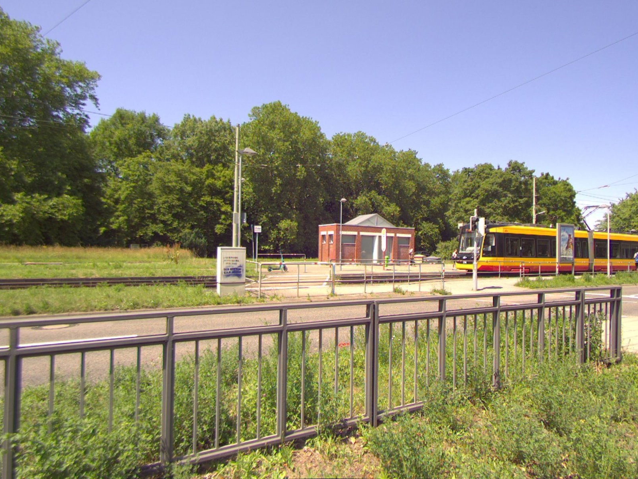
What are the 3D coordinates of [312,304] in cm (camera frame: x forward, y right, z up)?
(1133, -17, -180)

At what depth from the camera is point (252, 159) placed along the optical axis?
5139cm

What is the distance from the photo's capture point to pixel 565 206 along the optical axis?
65.6m

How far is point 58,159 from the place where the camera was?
40.4 meters

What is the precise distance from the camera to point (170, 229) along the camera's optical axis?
47.5 metres

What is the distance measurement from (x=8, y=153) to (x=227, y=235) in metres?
24.2

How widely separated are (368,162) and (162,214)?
3764 cm

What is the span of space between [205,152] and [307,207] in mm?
16820

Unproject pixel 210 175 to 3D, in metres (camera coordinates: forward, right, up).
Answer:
(52.58, -14.30, 8.20)

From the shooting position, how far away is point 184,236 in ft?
156

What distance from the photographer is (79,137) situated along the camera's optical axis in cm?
4225

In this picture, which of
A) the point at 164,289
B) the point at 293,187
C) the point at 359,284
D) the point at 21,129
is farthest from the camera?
the point at 293,187

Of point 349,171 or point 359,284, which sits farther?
point 349,171

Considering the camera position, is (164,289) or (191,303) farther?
(164,289)

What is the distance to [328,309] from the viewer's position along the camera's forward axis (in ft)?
33.7

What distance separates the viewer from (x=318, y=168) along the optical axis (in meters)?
65.1

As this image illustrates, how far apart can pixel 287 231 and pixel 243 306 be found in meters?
42.1

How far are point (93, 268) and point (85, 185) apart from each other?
3415cm

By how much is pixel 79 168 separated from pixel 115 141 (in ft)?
66.6

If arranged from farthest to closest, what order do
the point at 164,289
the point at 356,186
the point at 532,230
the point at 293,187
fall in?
the point at 356,186
the point at 293,187
the point at 532,230
the point at 164,289

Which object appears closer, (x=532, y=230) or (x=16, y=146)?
(x=532, y=230)

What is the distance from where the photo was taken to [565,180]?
7208 cm

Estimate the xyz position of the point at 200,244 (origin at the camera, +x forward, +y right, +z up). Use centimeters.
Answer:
(4878, -1449, -53)
